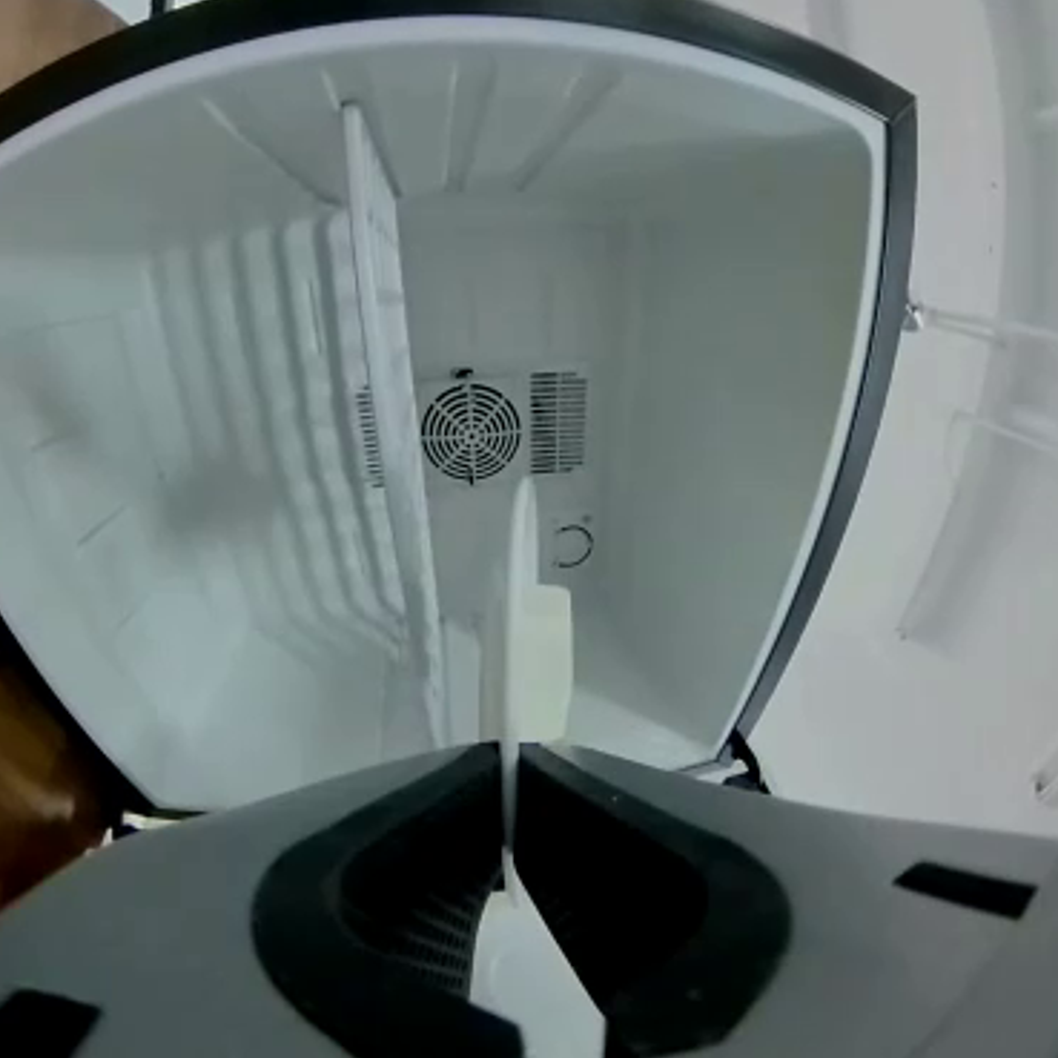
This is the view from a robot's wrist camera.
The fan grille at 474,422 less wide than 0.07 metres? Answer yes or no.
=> No.
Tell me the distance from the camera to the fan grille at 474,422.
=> Maybe 0.373 metres.
